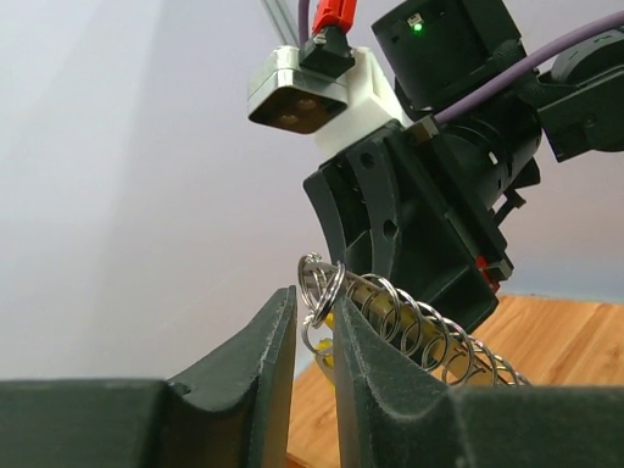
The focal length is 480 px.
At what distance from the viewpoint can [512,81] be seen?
0.815ft

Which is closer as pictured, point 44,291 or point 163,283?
point 44,291

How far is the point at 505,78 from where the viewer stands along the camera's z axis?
0.813 feet

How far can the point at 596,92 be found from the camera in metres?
0.23

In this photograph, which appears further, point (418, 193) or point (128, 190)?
point (128, 190)

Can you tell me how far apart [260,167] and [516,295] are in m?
0.53

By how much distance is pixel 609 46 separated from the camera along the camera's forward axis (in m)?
0.23

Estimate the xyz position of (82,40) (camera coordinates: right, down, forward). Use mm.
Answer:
(-365, -307, 757)

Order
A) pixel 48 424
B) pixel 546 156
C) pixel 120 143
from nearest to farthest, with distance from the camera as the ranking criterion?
pixel 48 424 < pixel 546 156 < pixel 120 143

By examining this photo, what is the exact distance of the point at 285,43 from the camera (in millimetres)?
963

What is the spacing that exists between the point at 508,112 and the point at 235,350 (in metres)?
0.24

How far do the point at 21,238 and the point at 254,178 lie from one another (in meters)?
0.40

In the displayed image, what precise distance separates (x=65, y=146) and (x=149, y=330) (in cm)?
32.5

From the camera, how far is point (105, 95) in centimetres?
77.4

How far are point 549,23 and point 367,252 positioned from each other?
0.54 meters

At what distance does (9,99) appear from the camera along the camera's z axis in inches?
27.55

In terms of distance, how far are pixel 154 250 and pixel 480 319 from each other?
0.68m

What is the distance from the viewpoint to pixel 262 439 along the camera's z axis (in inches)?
2.51

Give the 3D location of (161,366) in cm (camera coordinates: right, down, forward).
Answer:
(-25.8, 22.7, 81.1)

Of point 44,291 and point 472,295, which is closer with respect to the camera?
point 472,295

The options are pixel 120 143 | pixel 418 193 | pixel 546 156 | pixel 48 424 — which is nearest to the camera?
pixel 48 424

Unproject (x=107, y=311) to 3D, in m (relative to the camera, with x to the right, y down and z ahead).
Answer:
(-0.331, 0.125, 0.768)

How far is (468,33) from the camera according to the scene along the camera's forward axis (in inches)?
10.25
